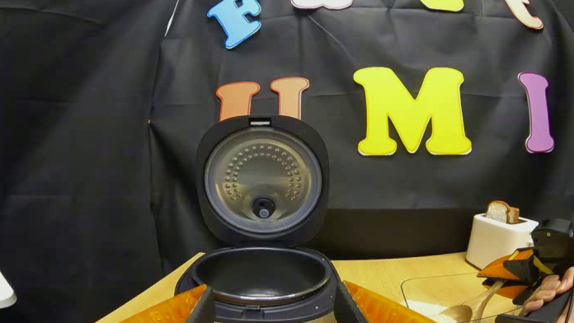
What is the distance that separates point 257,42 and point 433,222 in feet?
2.908

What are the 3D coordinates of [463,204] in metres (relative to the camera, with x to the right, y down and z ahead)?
(0.508, 0.131, 0.619)

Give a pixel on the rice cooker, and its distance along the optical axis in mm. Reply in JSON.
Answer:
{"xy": [263, 315], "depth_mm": 226}

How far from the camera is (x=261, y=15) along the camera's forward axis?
848mm

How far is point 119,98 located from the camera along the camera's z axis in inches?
29.76

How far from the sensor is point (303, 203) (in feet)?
1.457

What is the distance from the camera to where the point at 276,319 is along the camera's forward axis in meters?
0.220

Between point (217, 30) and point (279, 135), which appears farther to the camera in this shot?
point (217, 30)

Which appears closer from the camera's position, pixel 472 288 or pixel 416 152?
pixel 472 288

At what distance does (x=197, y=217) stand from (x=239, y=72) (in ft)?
1.954

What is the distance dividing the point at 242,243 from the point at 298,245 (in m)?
0.103

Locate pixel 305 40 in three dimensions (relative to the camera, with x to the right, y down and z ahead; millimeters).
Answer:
(65, -468, 802)

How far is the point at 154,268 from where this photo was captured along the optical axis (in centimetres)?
82.2

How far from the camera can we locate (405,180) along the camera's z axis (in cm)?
67.2

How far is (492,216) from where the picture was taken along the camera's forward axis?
0.519 m

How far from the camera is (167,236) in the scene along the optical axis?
850 mm

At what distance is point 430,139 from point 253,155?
50.9 cm

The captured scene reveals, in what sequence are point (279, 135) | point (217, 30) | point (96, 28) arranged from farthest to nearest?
point (217, 30) > point (96, 28) > point (279, 135)
